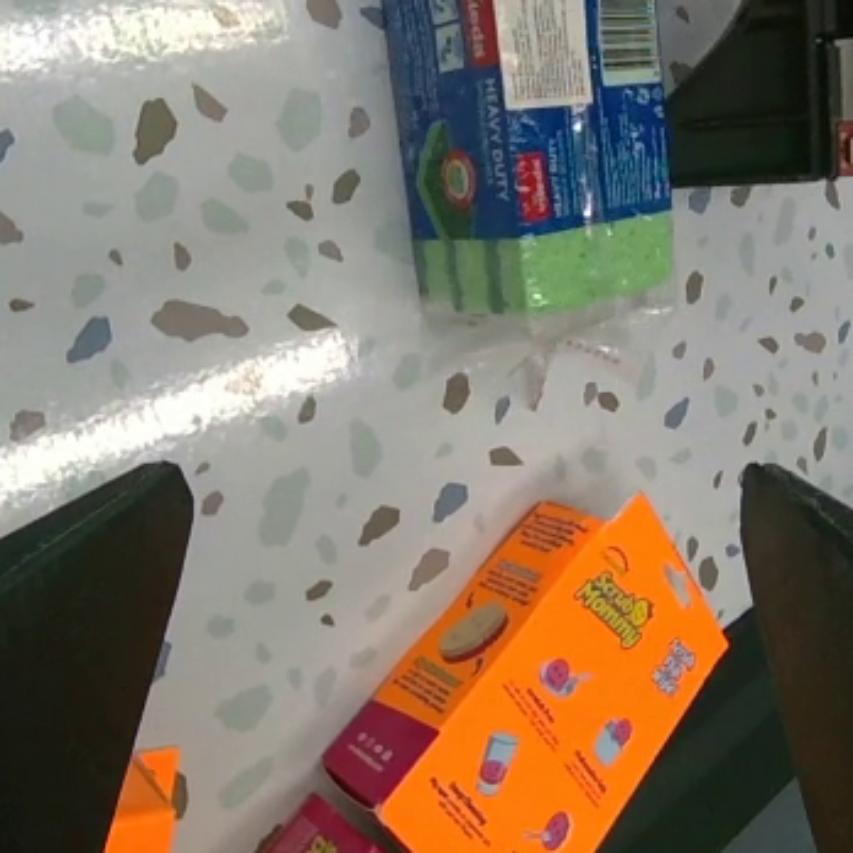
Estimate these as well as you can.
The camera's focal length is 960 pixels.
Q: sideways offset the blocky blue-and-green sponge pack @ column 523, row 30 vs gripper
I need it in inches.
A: Around 0.5 in to the right.
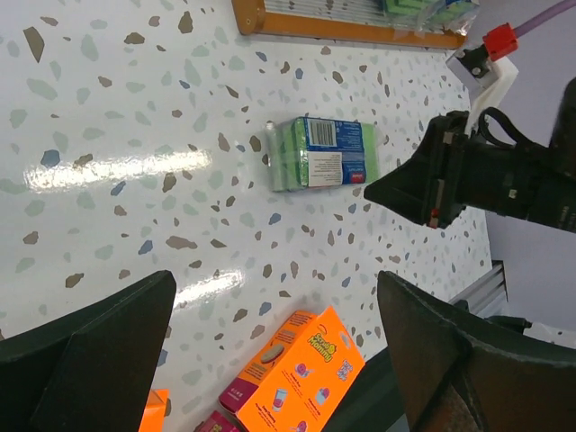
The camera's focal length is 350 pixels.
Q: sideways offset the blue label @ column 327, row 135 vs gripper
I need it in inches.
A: Around 1.8 in to the right.
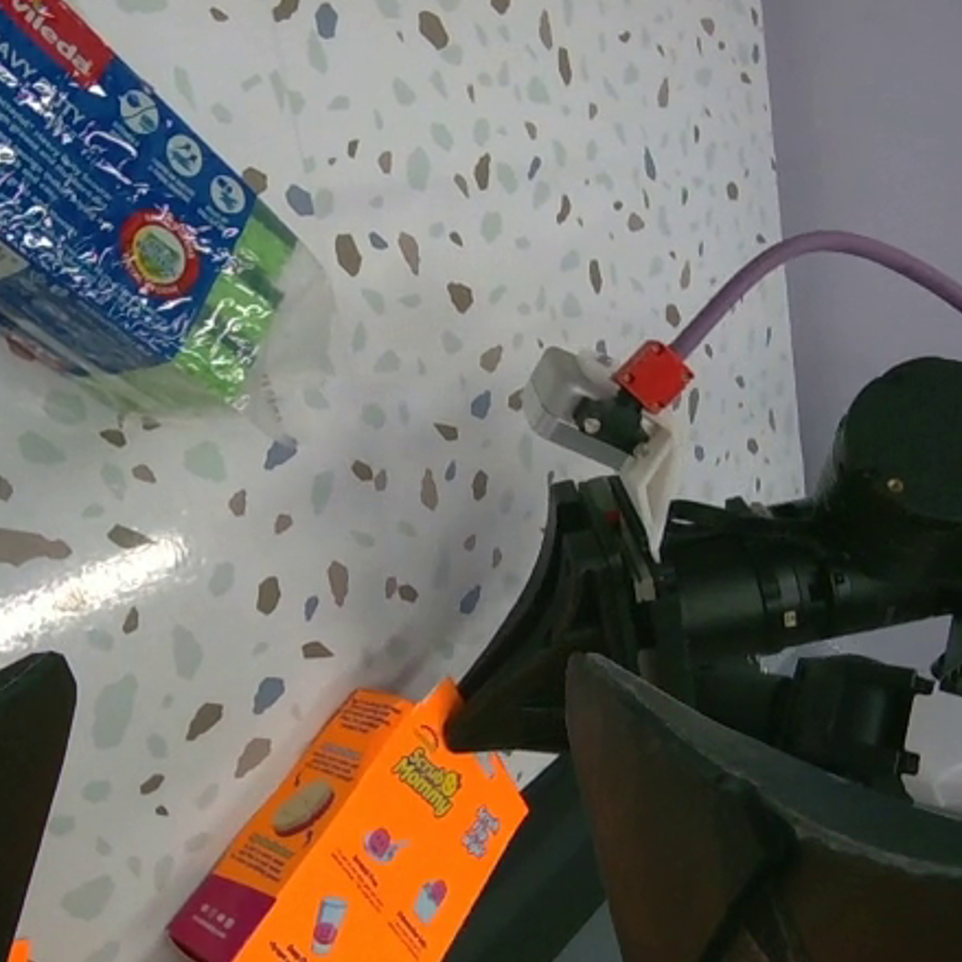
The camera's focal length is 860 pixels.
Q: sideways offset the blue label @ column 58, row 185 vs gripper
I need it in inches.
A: Around 2.7 in to the left.
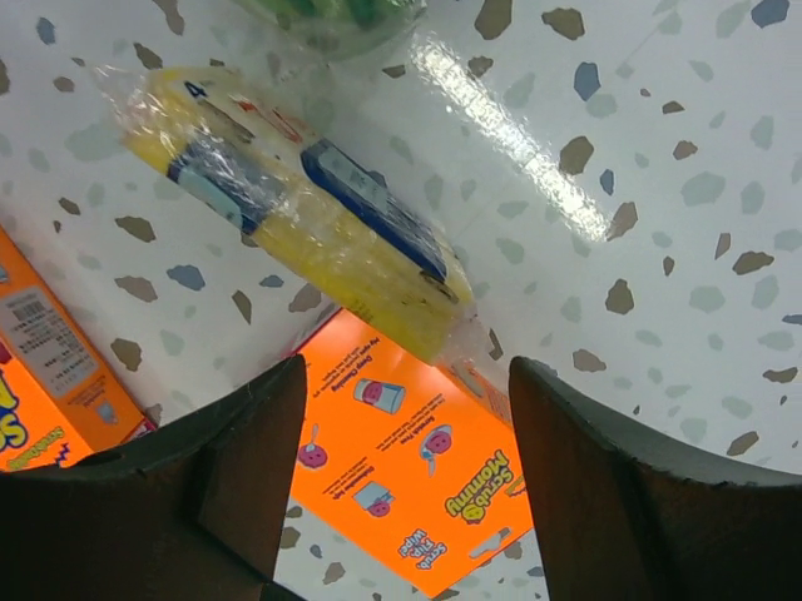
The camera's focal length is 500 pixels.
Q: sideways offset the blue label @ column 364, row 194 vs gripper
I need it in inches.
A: Around 0.6 in to the left.
